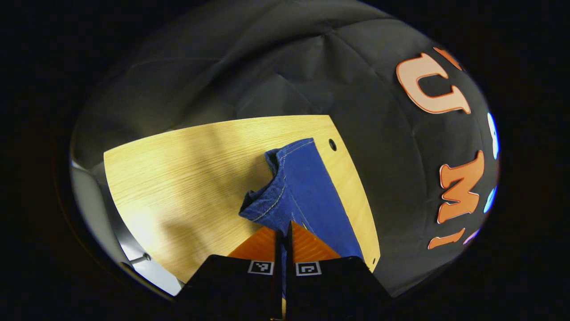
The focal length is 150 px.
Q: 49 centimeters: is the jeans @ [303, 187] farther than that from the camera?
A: no
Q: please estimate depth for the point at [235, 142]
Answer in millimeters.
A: 269 millimeters
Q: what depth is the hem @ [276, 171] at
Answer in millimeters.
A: 297 millimeters
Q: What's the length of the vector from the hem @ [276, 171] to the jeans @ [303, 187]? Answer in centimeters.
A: 9.3 centimeters
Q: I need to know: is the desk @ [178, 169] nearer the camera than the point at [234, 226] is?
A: yes
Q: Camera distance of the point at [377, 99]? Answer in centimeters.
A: 46.2 centimeters
